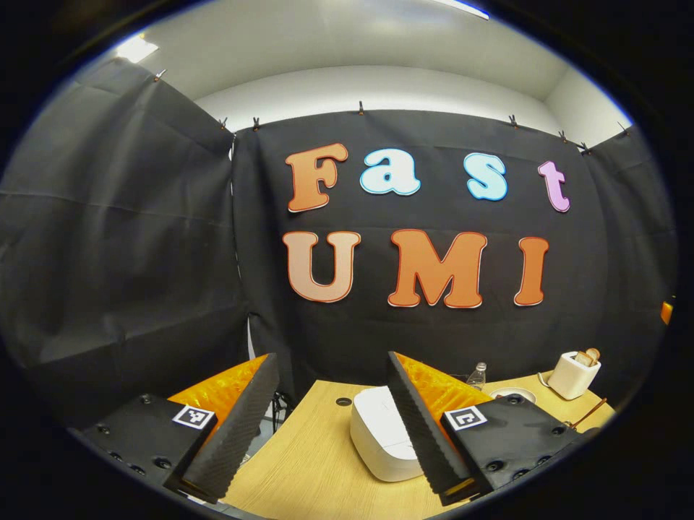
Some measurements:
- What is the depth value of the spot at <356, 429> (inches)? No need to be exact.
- 16 inches
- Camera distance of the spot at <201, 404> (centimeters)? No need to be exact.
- 6 centimeters
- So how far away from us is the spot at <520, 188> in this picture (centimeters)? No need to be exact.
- 72 centimeters
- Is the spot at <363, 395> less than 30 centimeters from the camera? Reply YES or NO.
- NO
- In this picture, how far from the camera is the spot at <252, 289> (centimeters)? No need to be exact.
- 95 centimeters
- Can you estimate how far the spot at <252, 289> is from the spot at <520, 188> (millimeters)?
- 1257 millimeters
